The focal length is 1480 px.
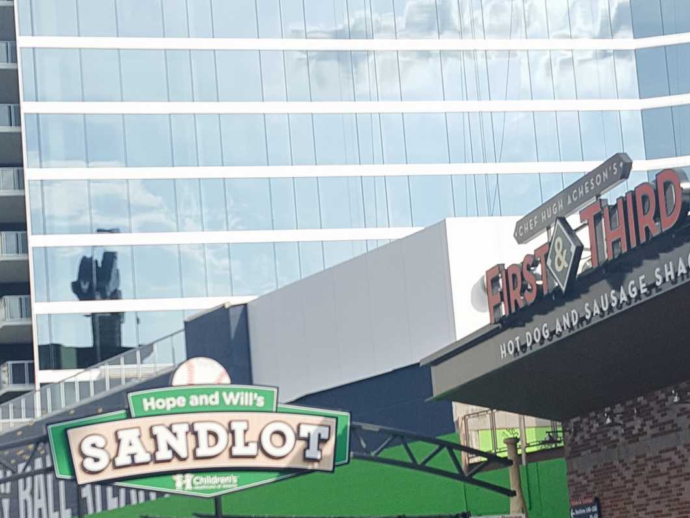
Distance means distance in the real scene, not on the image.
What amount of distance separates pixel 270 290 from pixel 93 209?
25.7 feet

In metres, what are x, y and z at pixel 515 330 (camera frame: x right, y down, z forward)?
(2.51, 1.04, 21.72)

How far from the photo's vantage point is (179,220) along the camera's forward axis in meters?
59.5

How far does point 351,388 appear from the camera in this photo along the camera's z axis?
34313 millimetres

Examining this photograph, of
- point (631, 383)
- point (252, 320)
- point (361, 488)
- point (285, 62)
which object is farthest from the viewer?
point (285, 62)

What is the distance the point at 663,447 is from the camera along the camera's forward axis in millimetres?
22334

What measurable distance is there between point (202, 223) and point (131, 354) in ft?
47.1

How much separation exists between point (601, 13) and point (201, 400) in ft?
155

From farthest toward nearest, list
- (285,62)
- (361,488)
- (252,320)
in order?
(285,62) > (252,320) > (361,488)

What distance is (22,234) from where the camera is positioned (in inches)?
2515

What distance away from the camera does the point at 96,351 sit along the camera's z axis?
59.3 m

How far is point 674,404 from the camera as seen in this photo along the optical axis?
21960 mm

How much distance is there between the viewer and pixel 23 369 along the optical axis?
63.6 meters

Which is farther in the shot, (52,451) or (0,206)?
(0,206)

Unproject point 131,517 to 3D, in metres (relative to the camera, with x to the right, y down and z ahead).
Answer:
(-5.61, 6.79, 38.92)

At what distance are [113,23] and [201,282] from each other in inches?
439

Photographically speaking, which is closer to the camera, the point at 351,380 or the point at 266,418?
the point at 266,418

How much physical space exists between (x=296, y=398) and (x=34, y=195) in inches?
1042

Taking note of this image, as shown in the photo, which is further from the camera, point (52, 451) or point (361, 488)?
point (361, 488)

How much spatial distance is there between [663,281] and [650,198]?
102 cm

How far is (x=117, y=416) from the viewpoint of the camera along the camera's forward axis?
23.0 meters

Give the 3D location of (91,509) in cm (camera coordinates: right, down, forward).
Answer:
(-704, 695, 4107)

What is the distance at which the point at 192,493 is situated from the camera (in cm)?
2340
